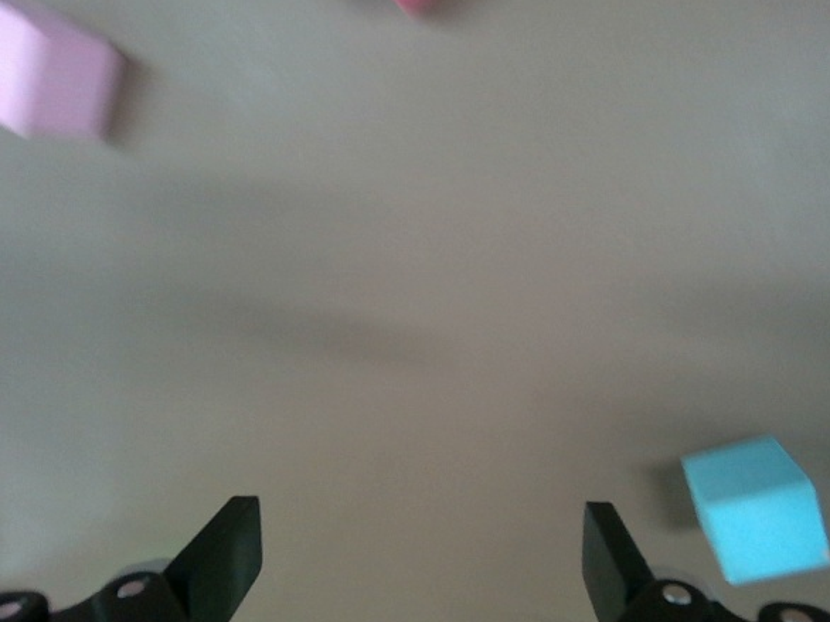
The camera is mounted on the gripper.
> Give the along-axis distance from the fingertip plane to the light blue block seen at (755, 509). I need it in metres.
Something like 0.162 metres.
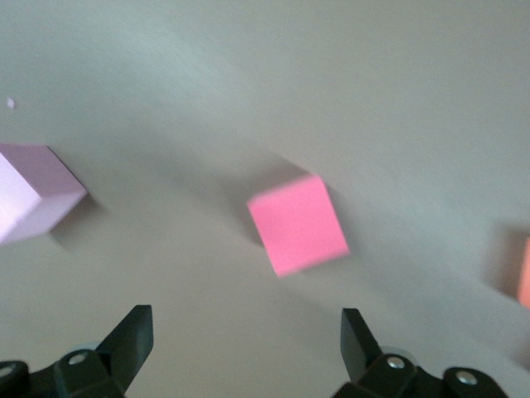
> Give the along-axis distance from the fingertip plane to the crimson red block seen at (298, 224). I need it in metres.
Something like 0.088 metres.
